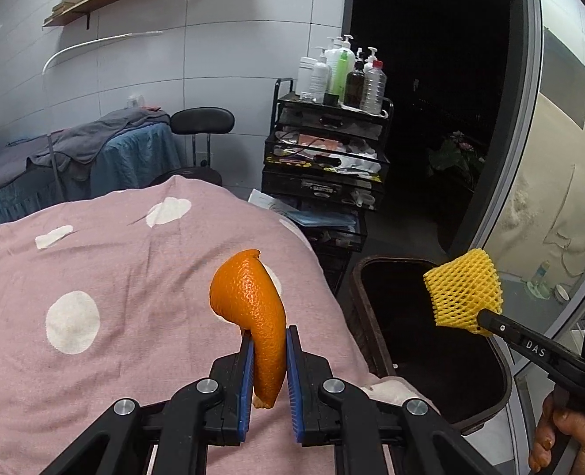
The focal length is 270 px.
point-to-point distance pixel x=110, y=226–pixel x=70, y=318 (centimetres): 14.4
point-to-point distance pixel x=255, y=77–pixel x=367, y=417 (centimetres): 132.2
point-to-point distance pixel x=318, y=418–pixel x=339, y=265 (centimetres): 77.4
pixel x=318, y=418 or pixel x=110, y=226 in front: pixel x=318, y=418
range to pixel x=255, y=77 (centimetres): 109.8
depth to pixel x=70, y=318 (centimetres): 20.0
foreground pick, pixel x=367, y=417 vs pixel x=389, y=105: pixel x=367, y=417
